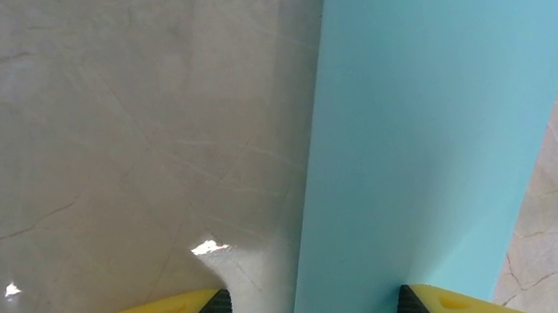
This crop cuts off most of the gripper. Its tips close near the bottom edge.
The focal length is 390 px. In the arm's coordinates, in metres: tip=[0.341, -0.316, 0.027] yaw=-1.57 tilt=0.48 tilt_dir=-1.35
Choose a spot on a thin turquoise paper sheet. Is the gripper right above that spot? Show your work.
Thin turquoise paper sheet: at (452, 19)
Spot straight below the gripper: (300, 289)
Error right in the image ≈ 0.038 m
Error up in the image ≈ 0.064 m
Image right, in the arm's axes = (cos(yaw), sin(yaw)) = (cos(-1.57), sin(-1.57)) = (0.001, -1.000)
Image up, in the arm's axes = (-sin(yaw), cos(yaw)) = (1.000, 0.001)
Move = error right × image right + error up × image up = 0.038 × (0.001, -1.000) + 0.064 × (1.000, 0.001) = (0.064, -0.038) m
Goal = tip + move = (0.341, -0.316) + (0.064, -0.038) = (0.405, -0.354) m
Distance to move = √(0.064² + (-0.038)²) = 0.074 m
Lined up (within 0.02 m)? 0.074 ≥ 0.02, so no
